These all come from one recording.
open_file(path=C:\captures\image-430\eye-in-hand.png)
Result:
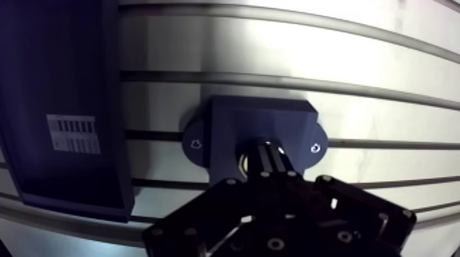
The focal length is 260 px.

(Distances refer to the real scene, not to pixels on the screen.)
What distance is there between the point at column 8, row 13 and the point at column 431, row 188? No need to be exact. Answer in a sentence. From the point at column 8, row 13 to the point at column 431, row 188 it is 49cm.
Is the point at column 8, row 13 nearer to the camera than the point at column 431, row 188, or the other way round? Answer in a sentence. When the point at column 431, row 188 and the point at column 8, row 13 are compared by distance to the camera, the closer is the point at column 8, row 13.
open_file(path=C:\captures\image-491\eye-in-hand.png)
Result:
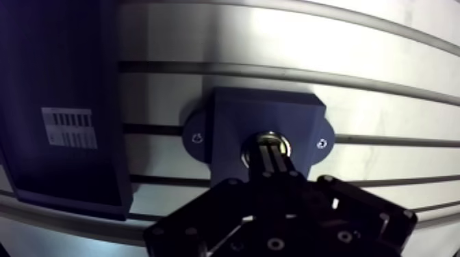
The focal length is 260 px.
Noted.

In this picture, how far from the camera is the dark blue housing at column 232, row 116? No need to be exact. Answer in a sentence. The range from the camera to the dark blue housing at column 232, row 116 is 17cm.
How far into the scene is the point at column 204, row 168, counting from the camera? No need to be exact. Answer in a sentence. Measured from the camera, the point at column 204, row 168 is 22cm away.
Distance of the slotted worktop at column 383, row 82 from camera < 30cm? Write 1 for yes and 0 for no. 1
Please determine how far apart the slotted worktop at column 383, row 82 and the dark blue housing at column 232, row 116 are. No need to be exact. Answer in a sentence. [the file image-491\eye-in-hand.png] The actual distance between the slotted worktop at column 383, row 82 and the dark blue housing at column 232, row 116 is close to 13cm.
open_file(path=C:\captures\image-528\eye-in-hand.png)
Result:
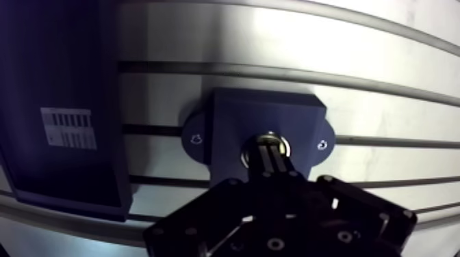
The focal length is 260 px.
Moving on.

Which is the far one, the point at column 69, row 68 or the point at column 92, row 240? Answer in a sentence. Comparing the point at column 92, row 240 and the point at column 69, row 68, the more distant object is the point at column 92, row 240.
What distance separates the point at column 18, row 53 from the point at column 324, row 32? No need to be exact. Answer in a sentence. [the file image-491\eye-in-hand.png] Between the point at column 18, row 53 and the point at column 324, row 32, the distance is 23cm.
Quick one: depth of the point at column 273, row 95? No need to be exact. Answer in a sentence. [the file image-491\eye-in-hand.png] The camera is separated from the point at column 273, row 95 by 18cm.
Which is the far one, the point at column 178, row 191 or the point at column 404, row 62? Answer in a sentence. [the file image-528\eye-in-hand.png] Of the point at column 178, row 191 and the point at column 404, row 62, the one with the larger depth is the point at column 178, row 191.
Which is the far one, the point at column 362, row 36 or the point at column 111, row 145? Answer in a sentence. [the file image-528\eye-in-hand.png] When the point at column 362, row 36 and the point at column 111, row 145 are compared by camera distance, the farther is the point at column 111, row 145.
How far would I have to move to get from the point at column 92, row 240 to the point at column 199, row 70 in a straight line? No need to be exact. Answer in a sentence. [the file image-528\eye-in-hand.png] Measured point to point, the point at column 92, row 240 and the point at column 199, row 70 are 22cm apart.
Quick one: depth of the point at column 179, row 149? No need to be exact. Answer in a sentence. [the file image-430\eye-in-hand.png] From the lens, the point at column 179, row 149 is about 22cm away.
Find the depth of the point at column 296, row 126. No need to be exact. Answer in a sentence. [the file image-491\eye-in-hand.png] Seen from the camera, the point at column 296, row 126 lies at a depth of 17cm.
